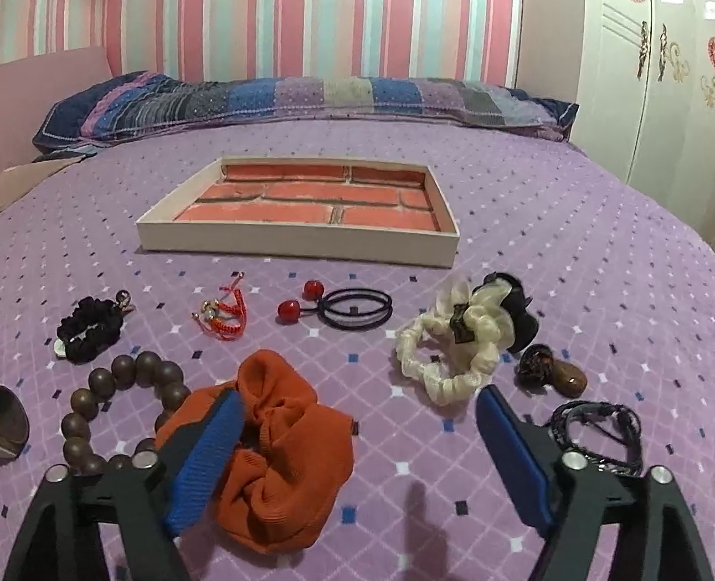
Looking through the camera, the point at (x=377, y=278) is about 11.9 inches away.
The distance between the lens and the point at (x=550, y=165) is 28.7 inches.
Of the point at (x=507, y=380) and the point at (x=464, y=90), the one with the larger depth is the point at (x=464, y=90).
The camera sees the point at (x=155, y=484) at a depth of 2.4 inches.
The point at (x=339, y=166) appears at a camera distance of 19.9 inches.
